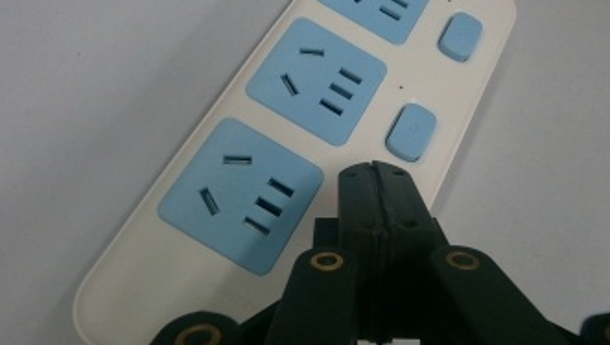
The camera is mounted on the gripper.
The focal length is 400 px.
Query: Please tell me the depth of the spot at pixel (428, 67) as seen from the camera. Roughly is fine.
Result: 13 cm
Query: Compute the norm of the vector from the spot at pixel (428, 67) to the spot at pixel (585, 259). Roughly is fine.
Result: 10 cm
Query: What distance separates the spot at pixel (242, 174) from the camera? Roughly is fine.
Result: 12 cm
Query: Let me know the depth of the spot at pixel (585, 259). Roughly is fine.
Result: 15 cm
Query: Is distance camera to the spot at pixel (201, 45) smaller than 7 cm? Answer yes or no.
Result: No
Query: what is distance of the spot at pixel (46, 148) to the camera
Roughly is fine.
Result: 14 cm
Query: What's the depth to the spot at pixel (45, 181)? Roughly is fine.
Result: 14 cm
